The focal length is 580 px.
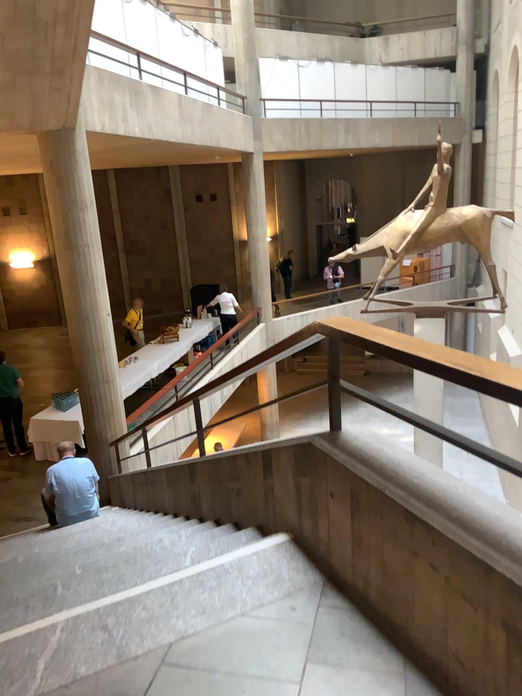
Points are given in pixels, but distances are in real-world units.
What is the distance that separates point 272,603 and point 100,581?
0.95 metres

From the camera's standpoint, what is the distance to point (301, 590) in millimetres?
2113

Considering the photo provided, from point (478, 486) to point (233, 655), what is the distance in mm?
945

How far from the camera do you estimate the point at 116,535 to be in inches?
152

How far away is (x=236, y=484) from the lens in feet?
9.99

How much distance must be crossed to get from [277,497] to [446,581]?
107 cm

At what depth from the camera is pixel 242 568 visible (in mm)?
2258

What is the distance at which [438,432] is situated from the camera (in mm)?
1672

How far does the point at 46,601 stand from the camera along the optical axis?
2529 millimetres

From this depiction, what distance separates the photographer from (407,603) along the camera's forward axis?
1.73 meters

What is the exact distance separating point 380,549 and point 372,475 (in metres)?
0.23

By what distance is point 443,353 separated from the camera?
160 centimetres

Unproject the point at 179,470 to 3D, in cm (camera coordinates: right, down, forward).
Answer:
(-55, 88, 392)

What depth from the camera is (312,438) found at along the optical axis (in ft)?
7.45

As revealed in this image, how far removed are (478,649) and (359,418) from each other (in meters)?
0.95

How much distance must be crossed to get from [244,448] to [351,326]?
1110 mm

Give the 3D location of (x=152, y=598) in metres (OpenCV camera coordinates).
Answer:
(-0.40, 0.95, 2.13)

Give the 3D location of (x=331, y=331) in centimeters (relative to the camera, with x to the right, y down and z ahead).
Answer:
(25, -3, 199)
